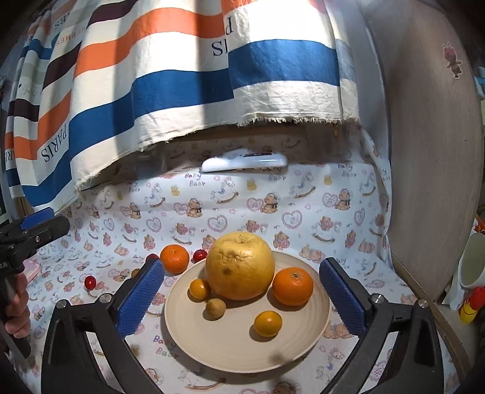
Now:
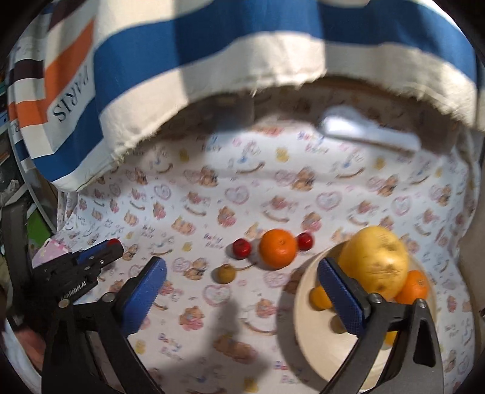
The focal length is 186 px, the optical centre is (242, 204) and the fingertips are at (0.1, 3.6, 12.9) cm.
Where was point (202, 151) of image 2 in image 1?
[129, 191]
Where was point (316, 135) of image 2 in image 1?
[197, 173]
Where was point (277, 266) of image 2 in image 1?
[171, 271]
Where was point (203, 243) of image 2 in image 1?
[131, 260]
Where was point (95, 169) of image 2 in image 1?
[65, 201]
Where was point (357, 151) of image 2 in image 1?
[228, 179]
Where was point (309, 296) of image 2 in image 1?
[189, 290]
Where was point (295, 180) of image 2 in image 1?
[188, 209]
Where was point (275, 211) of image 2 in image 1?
[180, 236]
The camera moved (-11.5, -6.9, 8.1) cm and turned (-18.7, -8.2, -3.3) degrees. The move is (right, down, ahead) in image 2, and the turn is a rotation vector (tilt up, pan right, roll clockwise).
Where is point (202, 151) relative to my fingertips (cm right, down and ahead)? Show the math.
Same point in image 1: (129, 191)
Lens distortion: too large to triangulate
Depth by eye ≈ 23.2 cm
Right of the camera ≈ -5.2 cm
Down from the camera ≈ -6.9 cm
Offset = (right, down, depth) - fingertips = (-5.2, -6.9, 23.2) - (0.1, 3.6, 12.9) = (-5.3, -10.5, 10.3) cm
Would closing now pinch that exact spot? no
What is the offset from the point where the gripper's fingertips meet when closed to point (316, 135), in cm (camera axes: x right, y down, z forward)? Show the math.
Same point in image 1: (197, 173)
Lens distortion: too large to triangulate
Depth by eye ≈ 19.7 cm
Right of the camera ≈ 8.8 cm
Down from the camera ≈ -8.1 cm
Offset = (right, down, depth) - fingertips = (8.8, -8.1, 19.7) - (0.1, 3.6, 12.9) = (8.7, -11.7, 6.8) cm
Would closing now pinch that exact spot? no
